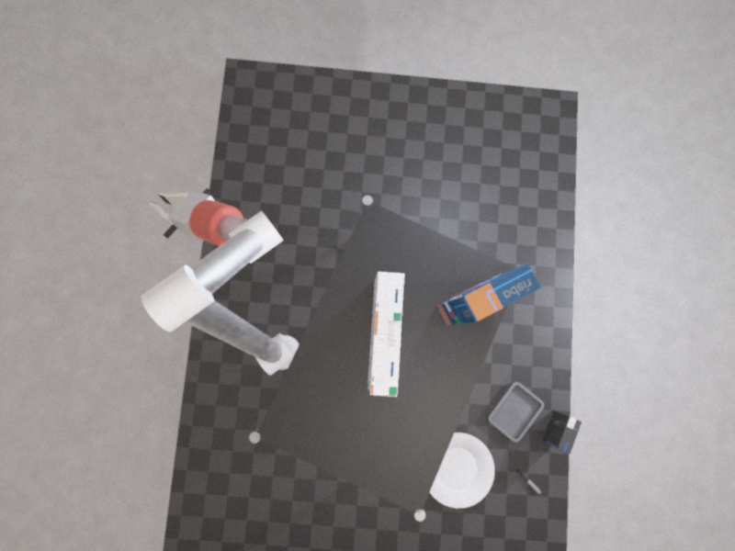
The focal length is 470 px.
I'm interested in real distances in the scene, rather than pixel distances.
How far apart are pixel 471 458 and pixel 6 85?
7.244 ft

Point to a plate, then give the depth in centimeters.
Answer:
[464,473], 104.5 centimeters

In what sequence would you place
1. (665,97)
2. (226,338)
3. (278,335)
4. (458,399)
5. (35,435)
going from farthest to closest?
(665,97) > (35,435) > (278,335) > (458,399) > (226,338)

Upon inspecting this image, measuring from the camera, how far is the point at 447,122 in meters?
1.153

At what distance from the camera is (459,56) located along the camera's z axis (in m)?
1.960

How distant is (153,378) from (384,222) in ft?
4.453

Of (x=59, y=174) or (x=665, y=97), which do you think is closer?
(x=59, y=174)

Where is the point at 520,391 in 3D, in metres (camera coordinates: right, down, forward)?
(0.351, 0.267, 1.073)

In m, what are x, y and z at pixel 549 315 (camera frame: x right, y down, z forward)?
(0.429, 0.094, 1.101)

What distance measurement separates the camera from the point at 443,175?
44.69 inches

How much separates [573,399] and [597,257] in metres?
0.566

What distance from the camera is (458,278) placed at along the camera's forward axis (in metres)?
0.781

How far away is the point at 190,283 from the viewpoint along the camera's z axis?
55.6 cm

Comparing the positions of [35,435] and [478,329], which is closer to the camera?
[478,329]

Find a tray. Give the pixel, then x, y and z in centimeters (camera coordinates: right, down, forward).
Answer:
(515,411), at (33.9, 31.1, 106.7)

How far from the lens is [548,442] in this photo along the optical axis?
1029 millimetres

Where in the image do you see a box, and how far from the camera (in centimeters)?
(489, 296), 59.0 centimeters

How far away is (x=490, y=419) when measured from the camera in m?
1.049

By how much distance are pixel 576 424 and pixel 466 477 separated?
10.47 inches

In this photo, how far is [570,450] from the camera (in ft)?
3.225
